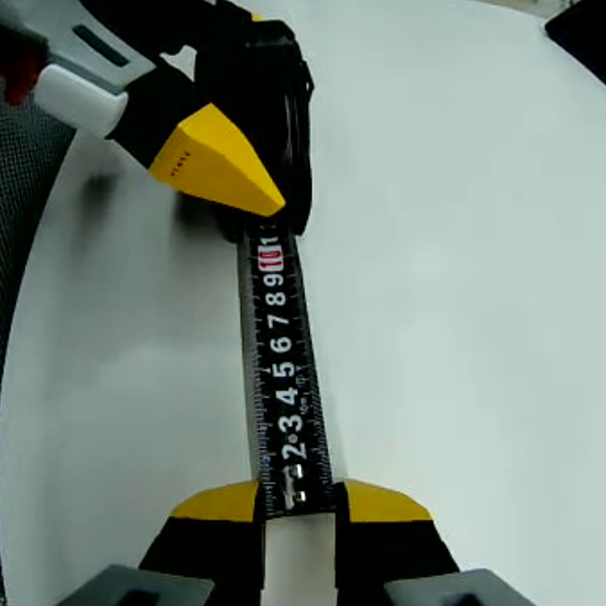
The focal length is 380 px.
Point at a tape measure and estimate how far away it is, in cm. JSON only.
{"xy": [294, 476], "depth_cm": 10.6}
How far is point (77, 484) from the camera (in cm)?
12.6
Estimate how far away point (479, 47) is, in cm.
28.6
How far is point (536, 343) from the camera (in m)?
0.150
